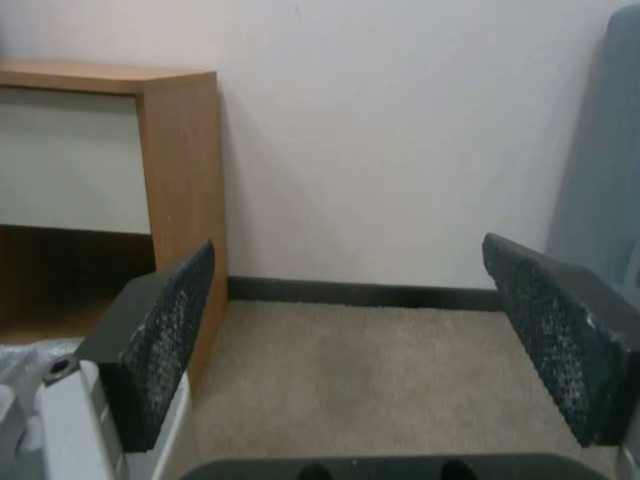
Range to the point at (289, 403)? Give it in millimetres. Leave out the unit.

639

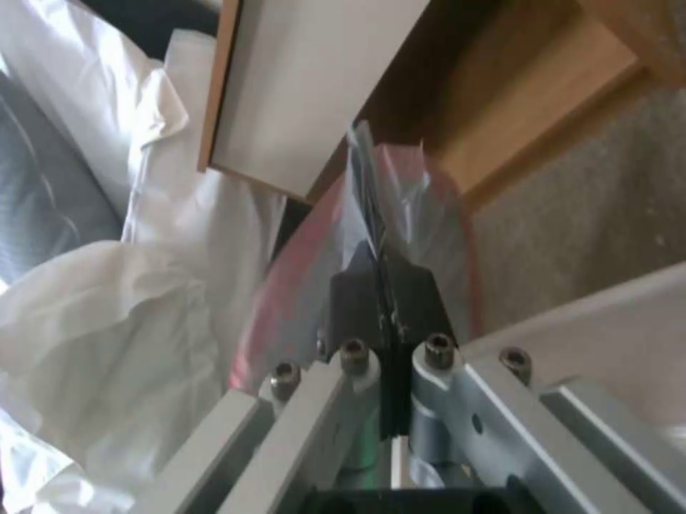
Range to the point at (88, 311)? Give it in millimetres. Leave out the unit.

384

